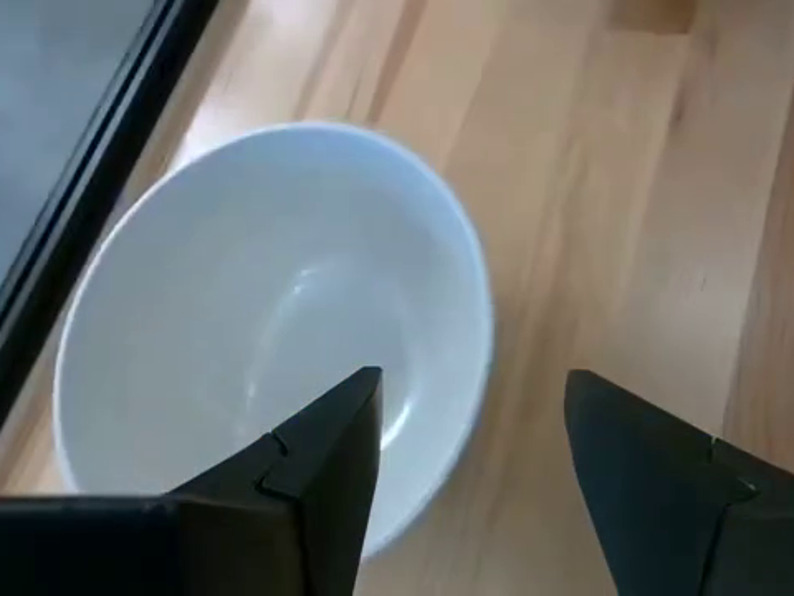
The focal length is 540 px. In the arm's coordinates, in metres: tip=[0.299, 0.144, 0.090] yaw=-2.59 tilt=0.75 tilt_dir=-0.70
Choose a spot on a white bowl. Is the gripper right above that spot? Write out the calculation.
White bowl: at (286, 272)
Spot straight below the gripper: (538, 444)
Error right in the picture ≈ -0.105 m
Error up in the picture ≈ 0.076 m
Picture right, in the arm's axes = (cos(yaw), sin(yaw)) = (cos(-2.59), sin(-2.59)) = (-0.852, -0.524)
Picture up, in the arm's axes = (-sin(yaw), cos(yaw)) = (0.524, -0.852)
Move = error right * picture right + error up * picture up = -0.105 * (-0.852, -0.524) + 0.076 * (0.524, -0.852) = (0.129, -0.010) m
Target = tip + move = (0.299, 0.144) + (0.129, -0.010) = (0.428, 0.134) m
Length of the move = sqrt(0.129^2 + (-0.010)^2) = 0.129 m
Lined up (within 0.02 m)? 0.129 >= 0.02, so no
